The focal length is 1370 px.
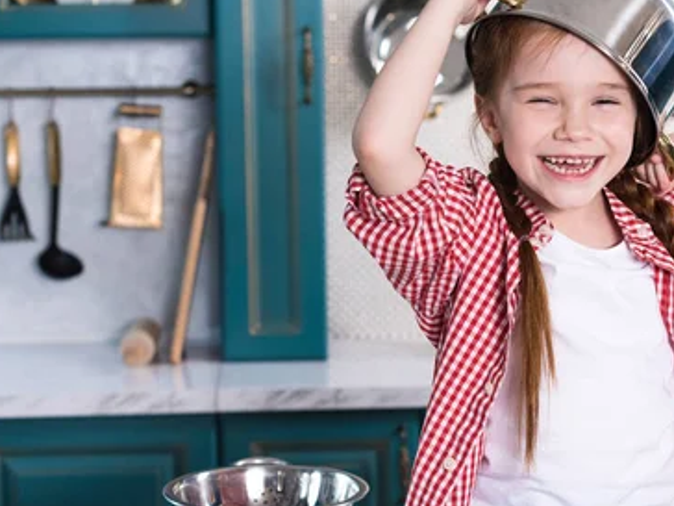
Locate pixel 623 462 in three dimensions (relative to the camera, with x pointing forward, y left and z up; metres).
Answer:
(1.57, -0.33, -0.24)

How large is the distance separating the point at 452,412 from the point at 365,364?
1456 millimetres

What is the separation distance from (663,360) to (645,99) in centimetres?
32

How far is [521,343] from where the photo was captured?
1594 mm

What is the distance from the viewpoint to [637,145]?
160 cm

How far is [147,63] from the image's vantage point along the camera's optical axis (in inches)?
130

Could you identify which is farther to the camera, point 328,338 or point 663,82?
point 328,338

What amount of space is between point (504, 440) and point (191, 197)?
1.88 meters

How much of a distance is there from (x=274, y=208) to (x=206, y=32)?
0.41 m

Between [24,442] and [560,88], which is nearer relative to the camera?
[560,88]

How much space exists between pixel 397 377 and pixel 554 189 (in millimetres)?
1325

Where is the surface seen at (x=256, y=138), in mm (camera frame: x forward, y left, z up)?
(2961, 173, 246)

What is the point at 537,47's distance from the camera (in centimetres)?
151

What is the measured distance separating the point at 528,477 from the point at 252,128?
1.54m

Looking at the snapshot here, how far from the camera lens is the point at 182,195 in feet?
11.0

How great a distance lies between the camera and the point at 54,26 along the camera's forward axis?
3006 millimetres

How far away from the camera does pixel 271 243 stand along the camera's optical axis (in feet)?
9.82

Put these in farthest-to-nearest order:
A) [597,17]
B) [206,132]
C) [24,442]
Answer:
[206,132] → [24,442] → [597,17]

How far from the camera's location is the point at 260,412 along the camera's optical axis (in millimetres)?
2780

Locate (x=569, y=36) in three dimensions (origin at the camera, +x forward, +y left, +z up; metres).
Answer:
(1.49, -0.25, 0.24)

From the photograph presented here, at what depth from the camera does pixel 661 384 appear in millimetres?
1615

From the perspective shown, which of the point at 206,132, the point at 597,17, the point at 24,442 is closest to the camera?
the point at 597,17

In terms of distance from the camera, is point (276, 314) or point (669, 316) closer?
point (669, 316)
